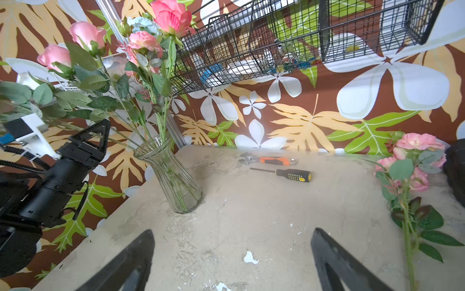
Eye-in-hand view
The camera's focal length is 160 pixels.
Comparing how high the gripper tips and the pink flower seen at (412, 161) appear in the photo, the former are lower.
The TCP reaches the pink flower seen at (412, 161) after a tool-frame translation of 34.9 cm right, 7.9 cm down and 21.0 cm forward.
